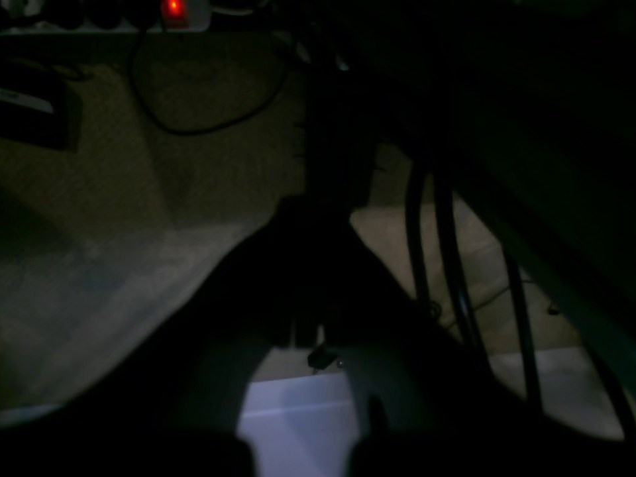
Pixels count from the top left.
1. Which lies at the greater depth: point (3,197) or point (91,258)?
point (91,258)
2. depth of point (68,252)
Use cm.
about 72.9 cm
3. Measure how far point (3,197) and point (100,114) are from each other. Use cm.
about 26.8 cm
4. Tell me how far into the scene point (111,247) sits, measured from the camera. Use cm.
about 73.5 cm
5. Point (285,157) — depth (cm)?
about 66.5 cm
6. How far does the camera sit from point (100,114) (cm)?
about 58.0 cm
